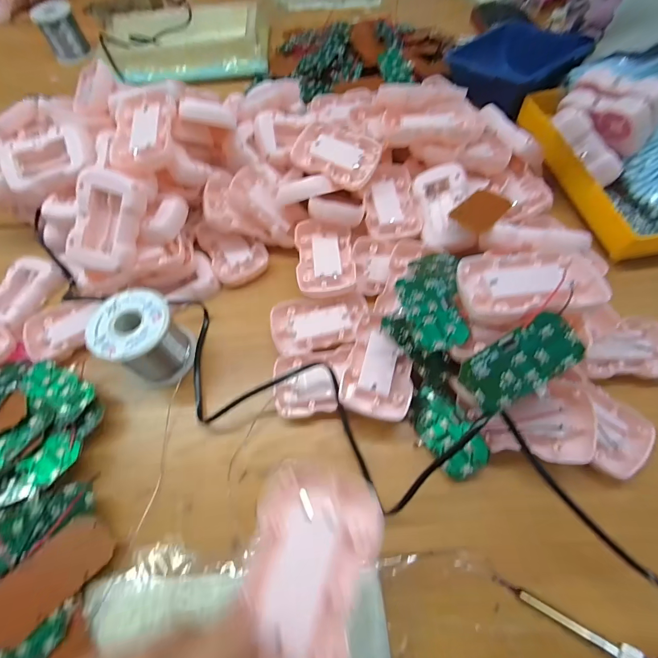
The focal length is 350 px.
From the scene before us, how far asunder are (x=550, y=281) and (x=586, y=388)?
106mm

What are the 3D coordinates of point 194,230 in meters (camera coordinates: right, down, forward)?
(-0.146, -0.107, 0.379)

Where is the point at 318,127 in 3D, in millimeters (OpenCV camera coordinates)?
(-11, -213, 368)

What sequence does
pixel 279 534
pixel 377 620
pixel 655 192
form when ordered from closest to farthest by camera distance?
pixel 279 534 < pixel 377 620 < pixel 655 192

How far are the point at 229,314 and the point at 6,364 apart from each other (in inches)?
7.71

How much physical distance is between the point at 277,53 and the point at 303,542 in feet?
2.24

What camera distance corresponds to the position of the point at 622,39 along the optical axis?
1.333ft

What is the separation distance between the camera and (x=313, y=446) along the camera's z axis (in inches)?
11.12

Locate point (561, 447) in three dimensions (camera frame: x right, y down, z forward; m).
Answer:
(0.162, 0.083, 0.243)

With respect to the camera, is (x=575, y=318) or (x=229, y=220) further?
(x=229, y=220)

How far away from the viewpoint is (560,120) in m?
0.34

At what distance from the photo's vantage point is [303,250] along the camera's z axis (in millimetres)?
343

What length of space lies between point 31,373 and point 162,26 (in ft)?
2.02

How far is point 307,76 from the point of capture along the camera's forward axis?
1.703ft

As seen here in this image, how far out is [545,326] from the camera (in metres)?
0.22

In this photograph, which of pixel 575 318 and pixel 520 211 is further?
pixel 520 211

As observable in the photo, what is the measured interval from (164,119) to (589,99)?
411 millimetres

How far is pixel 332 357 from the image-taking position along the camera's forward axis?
0.995 ft

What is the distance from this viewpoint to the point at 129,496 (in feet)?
0.87

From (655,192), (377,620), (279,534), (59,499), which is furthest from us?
(655,192)

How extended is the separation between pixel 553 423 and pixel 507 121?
1.046ft

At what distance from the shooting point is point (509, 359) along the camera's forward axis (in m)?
0.22

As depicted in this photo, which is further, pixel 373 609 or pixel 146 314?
pixel 146 314
